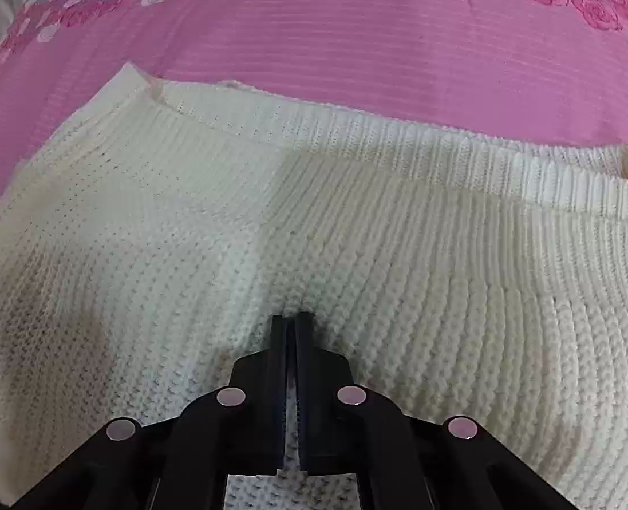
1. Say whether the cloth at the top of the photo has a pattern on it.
Yes, it has a floral pattern near the top corners.
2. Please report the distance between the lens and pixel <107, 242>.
Looks like 135 millimeters.
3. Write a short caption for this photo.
Gripper over a cream knitted garment
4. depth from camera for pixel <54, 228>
Estimated at 139 millimeters.
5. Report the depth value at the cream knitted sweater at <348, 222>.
About 128 millimeters from the camera.
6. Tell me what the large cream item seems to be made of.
Knitted yarn
